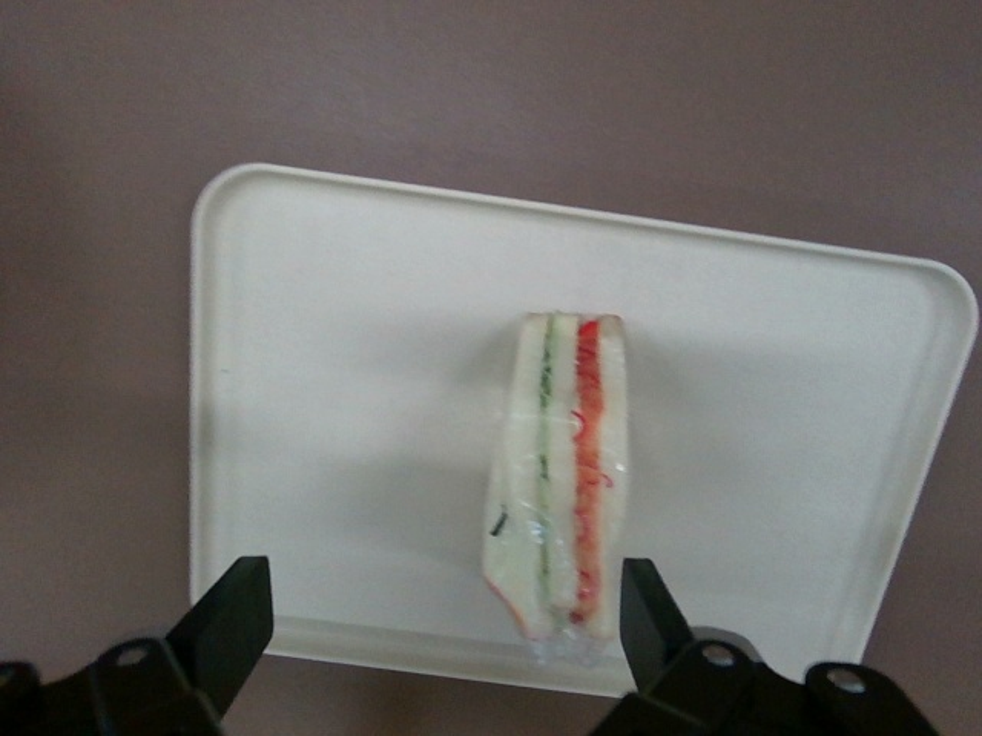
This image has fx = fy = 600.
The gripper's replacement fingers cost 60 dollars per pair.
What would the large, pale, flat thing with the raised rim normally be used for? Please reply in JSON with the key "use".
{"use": "carrying or serving food"}
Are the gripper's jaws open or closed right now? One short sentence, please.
The gripper is open, with a wide gap between its two jaws.
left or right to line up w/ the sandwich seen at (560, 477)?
Right
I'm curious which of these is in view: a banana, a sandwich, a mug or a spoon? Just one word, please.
Sandwich
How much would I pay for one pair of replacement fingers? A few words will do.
60 dollars per pair
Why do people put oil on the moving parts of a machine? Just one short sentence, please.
Oil reduces friction and wear between the moving parts.
